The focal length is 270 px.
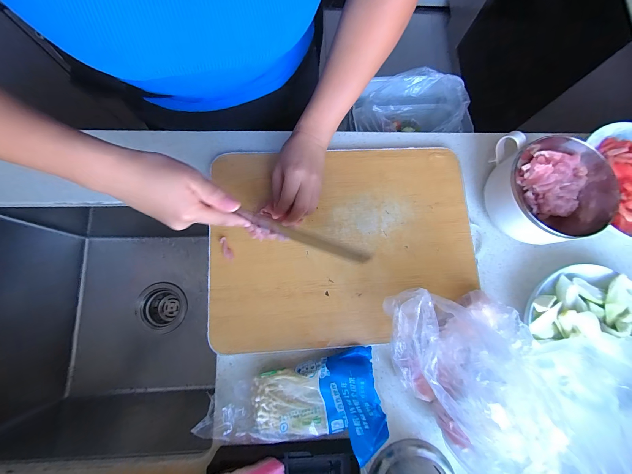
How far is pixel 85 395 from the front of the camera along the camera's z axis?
0.568m

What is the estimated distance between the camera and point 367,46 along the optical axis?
0.307 meters

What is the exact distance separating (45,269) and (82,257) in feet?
0.242

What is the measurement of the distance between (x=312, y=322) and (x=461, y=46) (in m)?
1.526

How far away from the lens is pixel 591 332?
0.370 m

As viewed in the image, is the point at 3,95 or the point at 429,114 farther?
the point at 429,114

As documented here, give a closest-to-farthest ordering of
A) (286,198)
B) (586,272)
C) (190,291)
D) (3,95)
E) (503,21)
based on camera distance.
1. (3,95)
2. (286,198)
3. (586,272)
4. (190,291)
5. (503,21)

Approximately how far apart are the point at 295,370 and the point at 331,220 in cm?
21.4

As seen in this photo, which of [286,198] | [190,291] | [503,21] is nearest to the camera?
[286,198]

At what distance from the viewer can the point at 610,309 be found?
38.9 cm

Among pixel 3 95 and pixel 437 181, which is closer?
pixel 3 95

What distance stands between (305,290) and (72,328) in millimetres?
527

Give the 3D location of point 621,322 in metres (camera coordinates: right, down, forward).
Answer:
(0.437, 0.122, 0.385)

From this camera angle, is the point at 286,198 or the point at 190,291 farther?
the point at 190,291

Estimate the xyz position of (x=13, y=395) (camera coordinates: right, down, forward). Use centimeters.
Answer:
(-50.9, 26.7, 45.4)

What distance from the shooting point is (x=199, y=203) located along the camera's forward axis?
0.899 ft

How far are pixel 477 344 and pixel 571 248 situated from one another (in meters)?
0.310

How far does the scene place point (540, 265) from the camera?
42.9 cm

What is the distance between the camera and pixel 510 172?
0.371 metres

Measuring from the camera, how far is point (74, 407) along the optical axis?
1.802ft

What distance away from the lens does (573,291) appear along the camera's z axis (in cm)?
39.2

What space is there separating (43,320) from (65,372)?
0.117 meters

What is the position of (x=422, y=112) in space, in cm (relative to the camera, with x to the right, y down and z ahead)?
(24.5, -28.5, 61.9)
